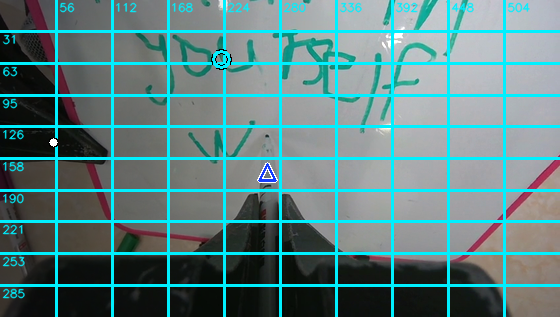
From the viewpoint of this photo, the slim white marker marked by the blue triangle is 162 millimetres away.
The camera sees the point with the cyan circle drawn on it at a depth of 166 millimetres.
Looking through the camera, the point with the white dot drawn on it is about 193 millimetres away.
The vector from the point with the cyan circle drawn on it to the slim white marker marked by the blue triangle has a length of 71 millimetres.
